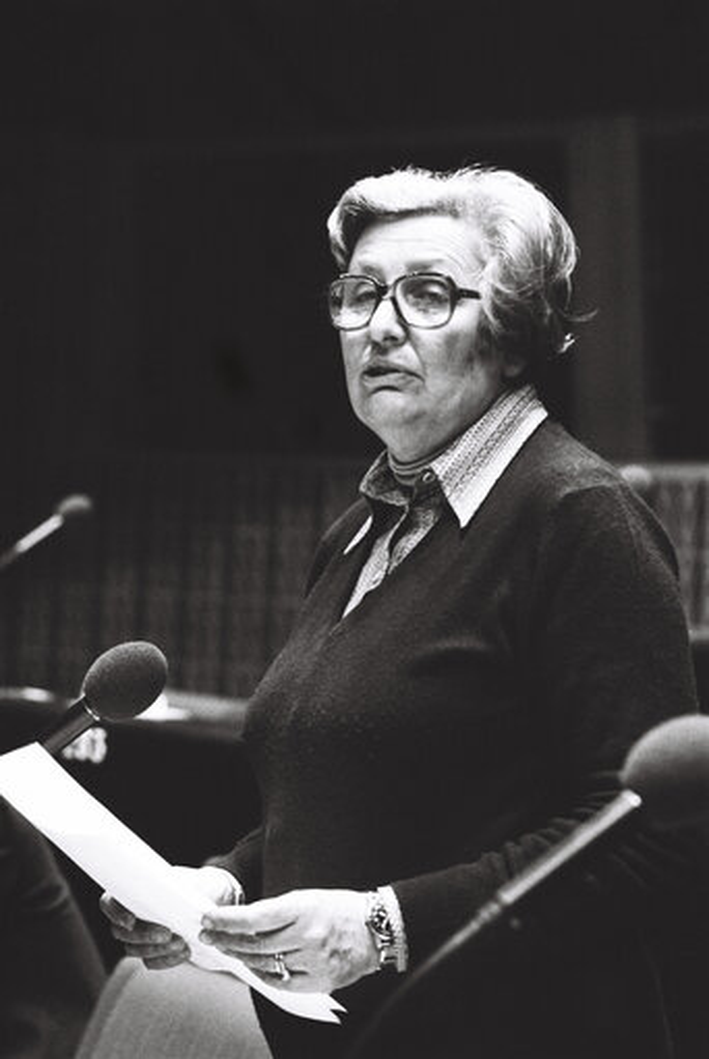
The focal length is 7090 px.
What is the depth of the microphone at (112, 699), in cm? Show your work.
Opposite edges: (43, 740), (167, 677)
Real span across the line of sight ≈ 9.5 cm
Apparent span = √((167 − 43)² + (740 − 677)²) = 139 px
Depth = focal length × real span ÷ apparent span = 7090 × 9.5 ÷ 139 = 484.6 cm
